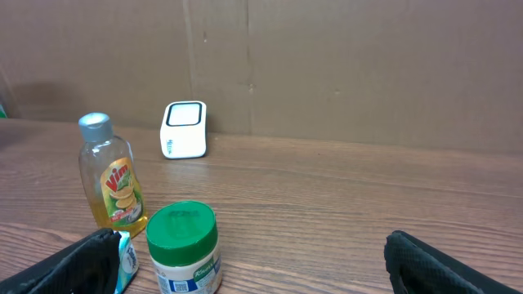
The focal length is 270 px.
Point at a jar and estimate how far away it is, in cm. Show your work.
Location: (182, 229)
Opposite edges: (150, 253), (218, 244)
Apparent size = sqrt((218 - 150)**2 + (253 - 244)**2) = 69 px
True size ~ 6.1 cm
Depth = focal length * true size / apparent size = 270 * 6.1 / 69 = 23.9 cm
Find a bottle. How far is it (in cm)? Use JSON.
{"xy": [111, 184], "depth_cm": 30.8}
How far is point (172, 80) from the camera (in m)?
0.651
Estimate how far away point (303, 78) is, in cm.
57.4
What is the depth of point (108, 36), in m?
0.644
